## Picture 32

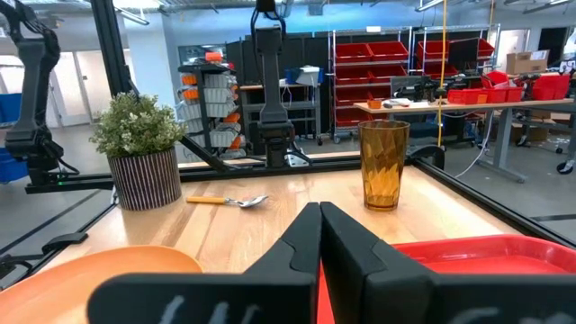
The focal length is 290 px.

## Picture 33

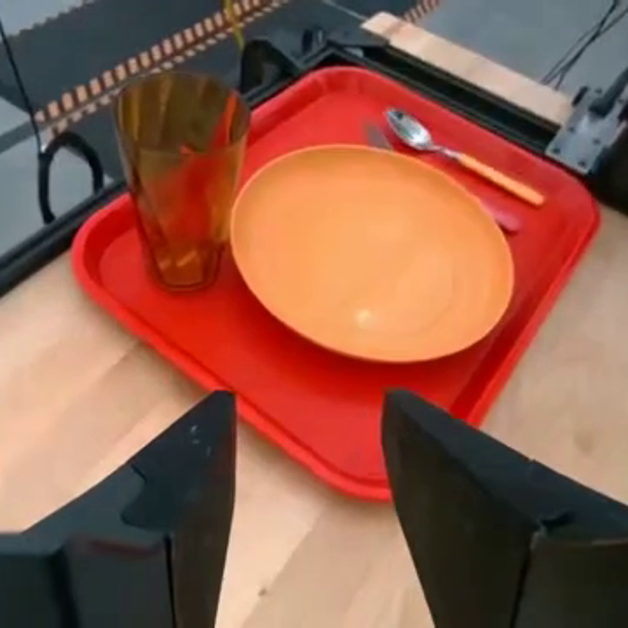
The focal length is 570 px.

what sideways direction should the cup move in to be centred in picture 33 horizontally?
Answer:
Right.
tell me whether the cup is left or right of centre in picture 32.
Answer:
Right.
